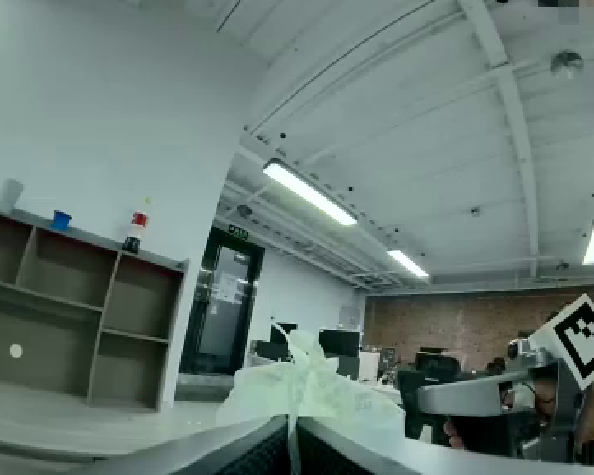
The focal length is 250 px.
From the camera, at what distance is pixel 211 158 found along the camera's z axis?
1260mm

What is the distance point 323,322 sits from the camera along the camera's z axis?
4882mm

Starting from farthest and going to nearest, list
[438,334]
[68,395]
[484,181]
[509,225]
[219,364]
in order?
1. [438,334]
2. [219,364]
3. [509,225]
4. [484,181]
5. [68,395]

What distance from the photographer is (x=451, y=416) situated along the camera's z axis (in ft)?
0.582

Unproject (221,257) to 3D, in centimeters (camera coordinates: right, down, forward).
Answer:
(-126.2, 30.3, 406.0)

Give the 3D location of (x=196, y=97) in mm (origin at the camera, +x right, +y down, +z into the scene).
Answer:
(-527, -778, 1272)

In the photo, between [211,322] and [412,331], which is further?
[412,331]

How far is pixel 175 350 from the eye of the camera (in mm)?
913

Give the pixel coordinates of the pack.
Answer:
(310, 380)

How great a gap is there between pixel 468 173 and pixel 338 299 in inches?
144.54

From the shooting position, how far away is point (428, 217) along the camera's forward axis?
310.4 centimetres

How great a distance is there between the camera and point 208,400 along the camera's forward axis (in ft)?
9.416

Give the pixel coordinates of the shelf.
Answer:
[50, 301]

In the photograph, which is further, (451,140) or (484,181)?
(484,181)

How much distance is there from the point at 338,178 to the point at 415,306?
3.511 meters

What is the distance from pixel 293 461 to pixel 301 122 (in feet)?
8.020

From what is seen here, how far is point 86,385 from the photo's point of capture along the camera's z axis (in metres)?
0.641

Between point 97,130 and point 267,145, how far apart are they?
1.791m

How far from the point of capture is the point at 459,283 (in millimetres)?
4358
